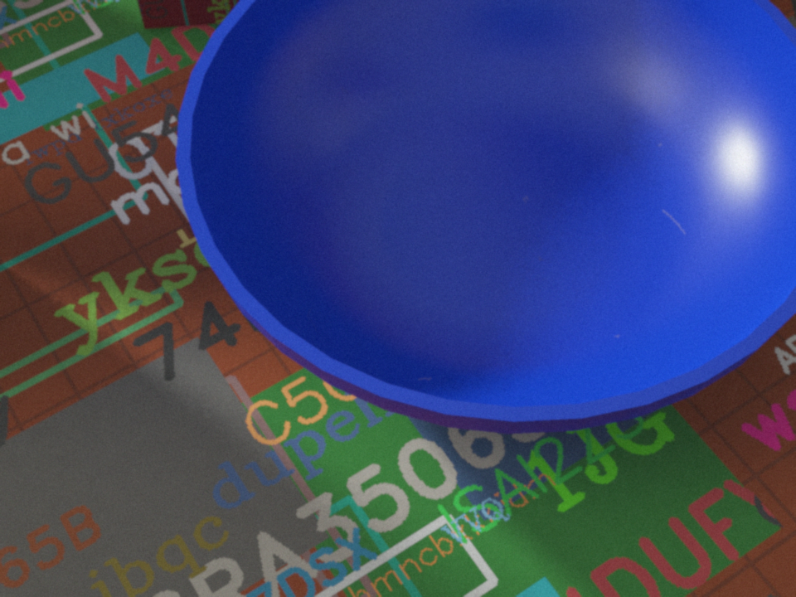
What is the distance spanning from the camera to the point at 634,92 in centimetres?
29.8

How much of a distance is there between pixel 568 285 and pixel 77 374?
0.377 feet

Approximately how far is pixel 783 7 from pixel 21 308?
0.219 meters

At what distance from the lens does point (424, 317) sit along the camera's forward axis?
0.270 meters

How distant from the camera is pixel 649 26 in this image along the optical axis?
0.296 m

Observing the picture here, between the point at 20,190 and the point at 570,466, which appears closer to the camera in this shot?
the point at 570,466

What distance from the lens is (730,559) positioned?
24.3 centimetres

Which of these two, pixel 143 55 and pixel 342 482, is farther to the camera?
pixel 143 55

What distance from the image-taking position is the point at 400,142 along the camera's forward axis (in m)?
0.298

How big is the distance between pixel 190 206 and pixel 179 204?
0.052m

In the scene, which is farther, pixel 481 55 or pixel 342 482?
pixel 481 55

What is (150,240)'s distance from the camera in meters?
0.288

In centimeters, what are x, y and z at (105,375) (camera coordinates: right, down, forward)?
(-6.7, 1.7, 26.8)

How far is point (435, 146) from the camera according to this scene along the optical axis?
0.977 feet

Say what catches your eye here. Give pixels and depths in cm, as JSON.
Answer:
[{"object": "bowl", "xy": [500, 197], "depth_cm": 28.9}]

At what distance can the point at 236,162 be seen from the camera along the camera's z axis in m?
0.273

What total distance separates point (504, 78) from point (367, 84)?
36mm

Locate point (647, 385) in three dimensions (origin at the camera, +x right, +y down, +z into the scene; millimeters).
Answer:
(52, 18, 243)
